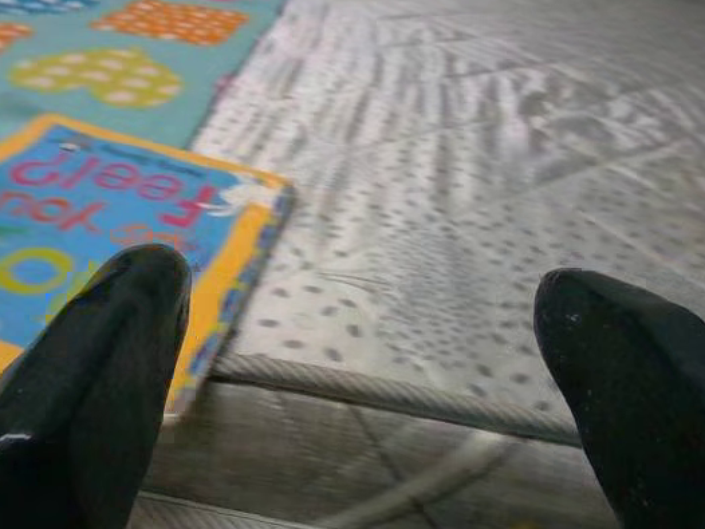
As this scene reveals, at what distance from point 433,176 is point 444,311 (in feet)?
0.461

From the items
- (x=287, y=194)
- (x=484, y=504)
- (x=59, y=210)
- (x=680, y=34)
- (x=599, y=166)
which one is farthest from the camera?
(x=680, y=34)

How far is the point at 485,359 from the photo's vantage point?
25.5 centimetres

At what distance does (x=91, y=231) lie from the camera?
10.22 inches

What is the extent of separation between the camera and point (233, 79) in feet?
1.528

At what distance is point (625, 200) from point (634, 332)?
376 mm

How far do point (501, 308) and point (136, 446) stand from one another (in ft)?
0.770

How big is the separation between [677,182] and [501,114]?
0.154 metres

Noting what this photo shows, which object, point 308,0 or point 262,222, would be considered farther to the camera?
point 308,0

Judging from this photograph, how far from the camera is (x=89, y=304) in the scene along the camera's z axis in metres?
0.073

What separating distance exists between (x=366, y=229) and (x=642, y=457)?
25.5cm

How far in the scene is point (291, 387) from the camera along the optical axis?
226mm

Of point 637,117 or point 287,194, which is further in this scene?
point 637,117

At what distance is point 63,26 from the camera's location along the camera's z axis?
49.9 cm

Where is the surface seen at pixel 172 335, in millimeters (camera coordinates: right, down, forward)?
(-30, 12, 89)

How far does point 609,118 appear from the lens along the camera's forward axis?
544 mm

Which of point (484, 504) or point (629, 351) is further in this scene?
point (484, 504)

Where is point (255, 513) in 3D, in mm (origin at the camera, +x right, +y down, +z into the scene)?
(-41, 106, 234)

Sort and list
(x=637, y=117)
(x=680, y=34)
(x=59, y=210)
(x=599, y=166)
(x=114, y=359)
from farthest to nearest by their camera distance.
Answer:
(x=680, y=34)
(x=637, y=117)
(x=599, y=166)
(x=59, y=210)
(x=114, y=359)

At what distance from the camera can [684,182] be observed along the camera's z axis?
1.485ft

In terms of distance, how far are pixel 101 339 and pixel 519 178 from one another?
14.98 inches

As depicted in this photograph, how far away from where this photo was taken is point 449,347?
25.7 centimetres

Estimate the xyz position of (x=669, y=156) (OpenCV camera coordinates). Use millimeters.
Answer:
(282, -97, 493)
